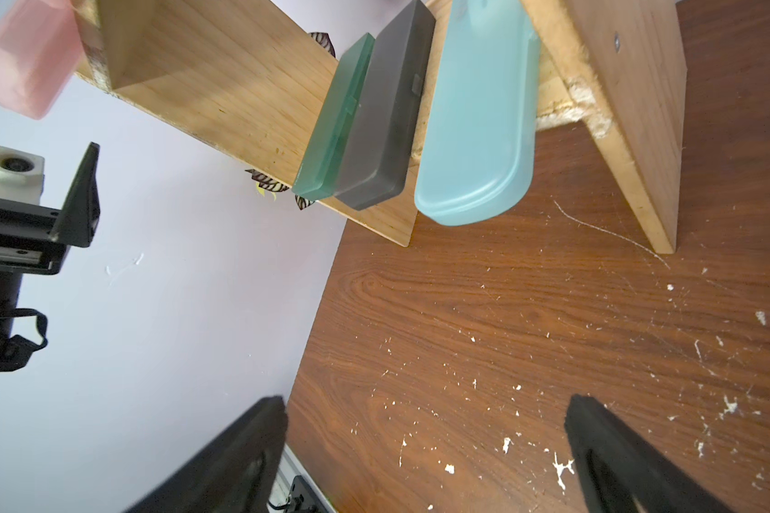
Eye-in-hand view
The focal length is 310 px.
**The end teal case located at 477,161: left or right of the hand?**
Easy: right.

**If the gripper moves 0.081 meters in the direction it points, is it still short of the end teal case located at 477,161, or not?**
yes

